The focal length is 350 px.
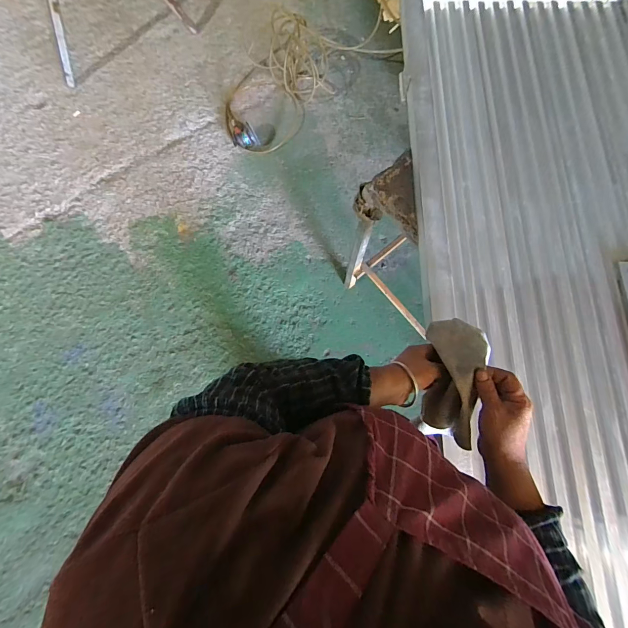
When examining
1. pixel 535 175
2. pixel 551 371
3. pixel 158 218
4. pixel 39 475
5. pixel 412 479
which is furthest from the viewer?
pixel 158 218

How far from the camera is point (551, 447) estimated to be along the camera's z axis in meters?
0.641

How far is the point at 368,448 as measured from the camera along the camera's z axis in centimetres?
27.7

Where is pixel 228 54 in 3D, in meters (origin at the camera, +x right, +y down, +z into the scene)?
(-0.447, -1.357, 1.790)

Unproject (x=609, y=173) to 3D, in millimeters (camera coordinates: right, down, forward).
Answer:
(673, -321, 769)

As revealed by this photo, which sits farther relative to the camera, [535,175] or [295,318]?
[295,318]

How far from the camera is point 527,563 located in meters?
0.275

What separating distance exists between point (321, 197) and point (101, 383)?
1.188m

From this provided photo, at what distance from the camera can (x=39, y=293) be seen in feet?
4.744

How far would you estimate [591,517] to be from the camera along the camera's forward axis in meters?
0.613

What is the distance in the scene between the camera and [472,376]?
1.495 feet

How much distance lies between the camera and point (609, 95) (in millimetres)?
830

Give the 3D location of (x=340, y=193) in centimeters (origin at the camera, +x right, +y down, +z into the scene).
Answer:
(12.0, -55.0, 156.8)

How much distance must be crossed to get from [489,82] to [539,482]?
916mm

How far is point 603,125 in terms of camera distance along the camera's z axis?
811 millimetres

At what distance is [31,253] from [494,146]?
1774 millimetres

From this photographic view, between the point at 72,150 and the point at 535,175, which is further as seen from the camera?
the point at 72,150

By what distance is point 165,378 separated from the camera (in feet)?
4.447

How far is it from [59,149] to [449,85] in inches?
67.68

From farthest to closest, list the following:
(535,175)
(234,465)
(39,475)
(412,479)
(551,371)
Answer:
(39,475) > (535,175) > (551,371) > (412,479) > (234,465)

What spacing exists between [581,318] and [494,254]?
0.692 ft

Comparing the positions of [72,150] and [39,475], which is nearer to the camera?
[39,475]

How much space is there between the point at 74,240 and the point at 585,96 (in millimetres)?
1851
